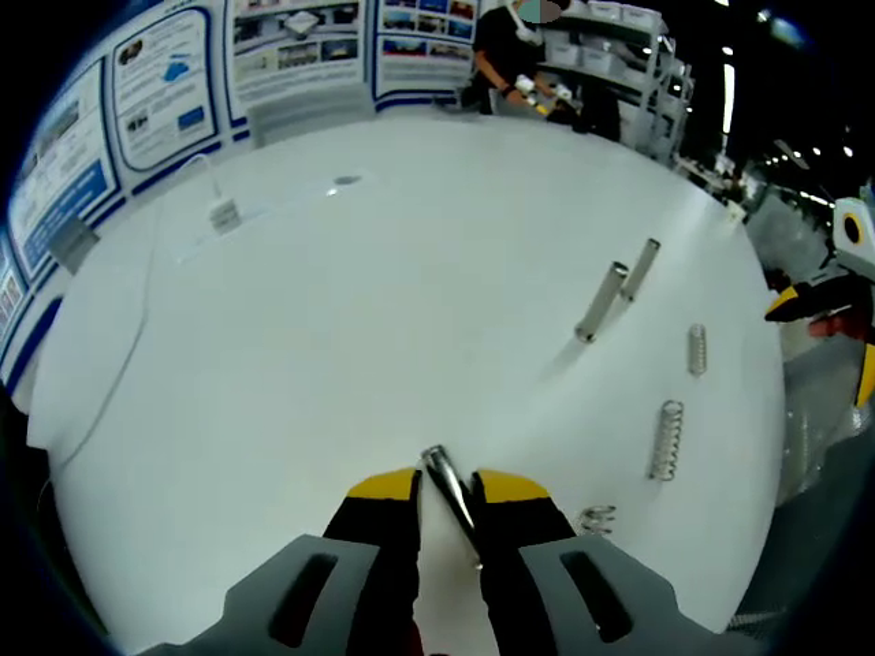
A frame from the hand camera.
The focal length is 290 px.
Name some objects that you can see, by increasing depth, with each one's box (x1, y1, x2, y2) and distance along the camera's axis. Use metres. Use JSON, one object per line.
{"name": "metal spring", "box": [577, 506, 617, 536], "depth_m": 0.103}
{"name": "metal spring", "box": [649, 400, 684, 481], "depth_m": 0.117}
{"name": "white power adapter", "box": [208, 197, 242, 234], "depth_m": 0.232}

